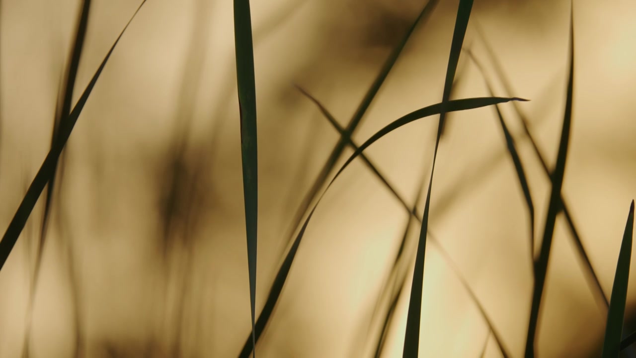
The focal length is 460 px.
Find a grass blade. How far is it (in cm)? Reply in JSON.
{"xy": [553, 204], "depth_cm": 22.8}
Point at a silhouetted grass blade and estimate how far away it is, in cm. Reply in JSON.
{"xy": [544, 163], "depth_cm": 22.8}
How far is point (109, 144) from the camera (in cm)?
23.7
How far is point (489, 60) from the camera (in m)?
0.23
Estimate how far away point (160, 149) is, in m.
0.24
